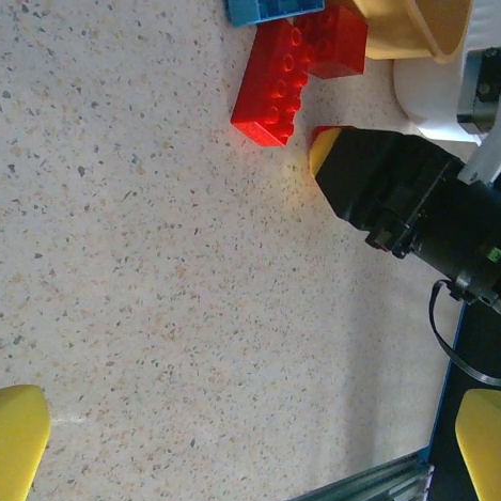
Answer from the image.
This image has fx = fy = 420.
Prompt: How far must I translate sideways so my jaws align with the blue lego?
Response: Approximately 0.008 m to the left.

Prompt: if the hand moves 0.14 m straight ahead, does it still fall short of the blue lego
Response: Yes

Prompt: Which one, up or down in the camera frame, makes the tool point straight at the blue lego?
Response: It's up.

